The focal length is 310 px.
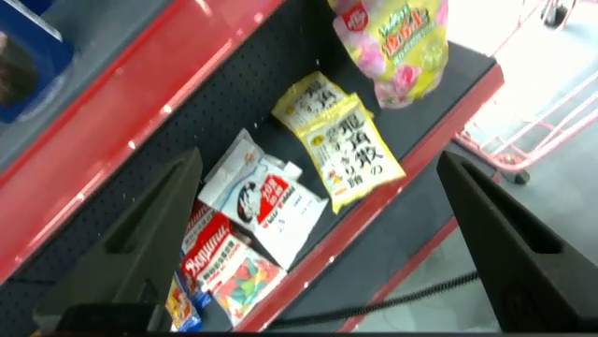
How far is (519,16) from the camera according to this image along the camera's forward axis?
986mm

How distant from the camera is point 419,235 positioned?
83.1 centimetres

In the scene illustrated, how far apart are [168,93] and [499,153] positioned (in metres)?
0.90

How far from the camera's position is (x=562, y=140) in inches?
30.75

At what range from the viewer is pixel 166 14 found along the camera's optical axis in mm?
167

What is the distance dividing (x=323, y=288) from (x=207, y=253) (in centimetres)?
44.3

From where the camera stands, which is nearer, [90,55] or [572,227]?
[90,55]

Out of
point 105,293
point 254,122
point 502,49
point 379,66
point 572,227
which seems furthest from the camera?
point 502,49

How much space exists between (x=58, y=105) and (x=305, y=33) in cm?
51.1

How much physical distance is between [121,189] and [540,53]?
1.27 metres

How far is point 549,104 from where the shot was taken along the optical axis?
930 millimetres

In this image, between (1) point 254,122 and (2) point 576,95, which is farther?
(2) point 576,95

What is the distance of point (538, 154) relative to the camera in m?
0.79

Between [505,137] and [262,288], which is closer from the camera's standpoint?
[262,288]

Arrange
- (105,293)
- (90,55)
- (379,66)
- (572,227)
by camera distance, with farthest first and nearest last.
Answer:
(572,227), (379,66), (90,55), (105,293)

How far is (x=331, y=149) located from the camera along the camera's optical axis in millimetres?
550

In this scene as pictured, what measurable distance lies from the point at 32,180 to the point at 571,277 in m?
0.24

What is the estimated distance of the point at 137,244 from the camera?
81 millimetres

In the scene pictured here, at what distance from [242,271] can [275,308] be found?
86 mm

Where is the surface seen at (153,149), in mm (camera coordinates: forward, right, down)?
(565, -265, -48)

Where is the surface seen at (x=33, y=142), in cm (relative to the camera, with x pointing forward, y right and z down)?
(17.3, -14.9, -1.8)

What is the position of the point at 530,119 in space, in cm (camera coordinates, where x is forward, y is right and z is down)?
(93.5, 70.8, -17.1)

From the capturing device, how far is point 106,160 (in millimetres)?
188
